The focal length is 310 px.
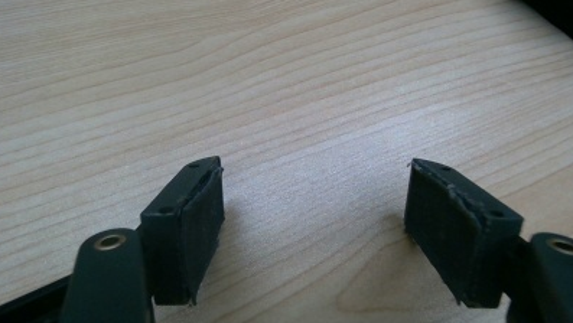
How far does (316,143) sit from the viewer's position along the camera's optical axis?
12.1 centimetres

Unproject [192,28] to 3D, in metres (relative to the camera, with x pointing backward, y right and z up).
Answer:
(-0.153, -0.046, 0.066)

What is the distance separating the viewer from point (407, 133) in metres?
0.12

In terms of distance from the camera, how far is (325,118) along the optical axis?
0.416 ft

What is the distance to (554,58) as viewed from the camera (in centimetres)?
14.6

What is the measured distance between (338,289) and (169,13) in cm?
15.1

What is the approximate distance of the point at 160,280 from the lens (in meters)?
0.07

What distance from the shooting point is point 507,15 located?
0.533 ft

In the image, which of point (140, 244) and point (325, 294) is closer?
point (140, 244)

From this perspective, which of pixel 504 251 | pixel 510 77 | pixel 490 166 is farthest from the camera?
pixel 510 77

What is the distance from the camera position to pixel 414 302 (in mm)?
93

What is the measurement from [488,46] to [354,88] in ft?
0.24

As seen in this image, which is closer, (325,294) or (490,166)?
(325,294)

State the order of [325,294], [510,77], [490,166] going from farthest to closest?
[510,77]
[490,166]
[325,294]

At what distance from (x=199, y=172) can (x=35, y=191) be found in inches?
2.87

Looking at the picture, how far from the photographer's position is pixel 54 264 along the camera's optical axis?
0.321 ft

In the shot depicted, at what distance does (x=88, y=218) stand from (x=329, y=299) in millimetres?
84

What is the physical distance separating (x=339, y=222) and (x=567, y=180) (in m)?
0.09

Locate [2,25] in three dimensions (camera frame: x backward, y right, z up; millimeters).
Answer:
(-153, -140, 67)

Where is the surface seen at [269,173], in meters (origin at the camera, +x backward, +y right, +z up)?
(-0.115, -0.006, -0.004)

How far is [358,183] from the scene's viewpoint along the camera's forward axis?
4.45 inches

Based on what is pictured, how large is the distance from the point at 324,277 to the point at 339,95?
0.243ft

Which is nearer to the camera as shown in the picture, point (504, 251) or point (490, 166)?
point (504, 251)
